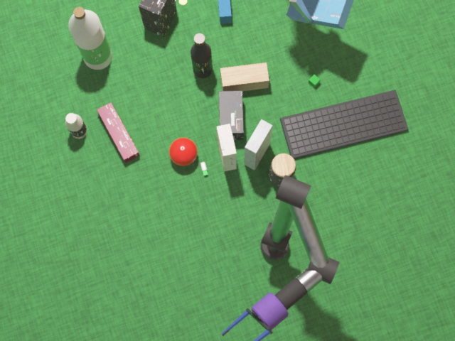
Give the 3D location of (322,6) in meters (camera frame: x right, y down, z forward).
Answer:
(0.264, -0.456, 2.267)

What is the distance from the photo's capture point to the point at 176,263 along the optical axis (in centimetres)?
232.8

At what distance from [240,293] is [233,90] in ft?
1.979

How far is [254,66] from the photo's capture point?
7.891ft

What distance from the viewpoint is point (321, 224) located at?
2351mm

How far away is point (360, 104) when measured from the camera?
7.946 ft

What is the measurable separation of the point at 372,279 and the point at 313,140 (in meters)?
0.436

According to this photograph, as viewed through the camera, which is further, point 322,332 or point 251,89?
point 251,89

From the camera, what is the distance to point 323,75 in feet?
8.082

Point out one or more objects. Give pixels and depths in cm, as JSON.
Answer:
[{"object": "box", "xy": [257, 144], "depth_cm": 221.8}]

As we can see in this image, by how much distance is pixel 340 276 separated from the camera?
2.313 m

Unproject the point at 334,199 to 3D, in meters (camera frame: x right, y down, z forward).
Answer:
(0.311, 0.084, 2.369)

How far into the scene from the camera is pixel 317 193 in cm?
237.4

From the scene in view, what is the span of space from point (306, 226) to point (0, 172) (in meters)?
0.979

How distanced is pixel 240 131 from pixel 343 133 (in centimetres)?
30.9

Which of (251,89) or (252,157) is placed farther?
(251,89)

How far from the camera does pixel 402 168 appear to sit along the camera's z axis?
2390 mm
